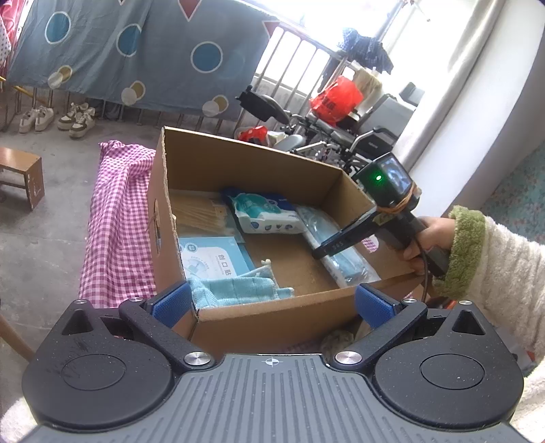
If I'm looking through this camera, how far away is the point at (446, 99)?
[A] 144.2 centimeters
[B] 85.6 centimeters
Answer:
[B] 85.6 centimeters
If I'm looking through this camera, how far away is the point at (55, 182)?
[A] 118.5 centimeters
[B] 80.5 centimeters
Answer:
[B] 80.5 centimeters
If I'm looking through this camera, how far away is the point at (251, 324)?
[A] 8.2 centimeters
[B] 17.2 centimeters
Answer:
[B] 17.2 centimeters
If I'm looking through this camera, how far away is the point at (326, 297)?
[A] 29.7 centimeters
[B] 20.6 centimeters
[C] 14.3 centimeters
Answer:
[B] 20.6 centimeters
If I'm looking through this camera, how far away is the point at (467, 146)?
[A] 55.4 centimeters
[B] 37.6 centimeters
[C] 120.5 centimeters
[D] 81.7 centimeters
Answer:
[D] 81.7 centimeters
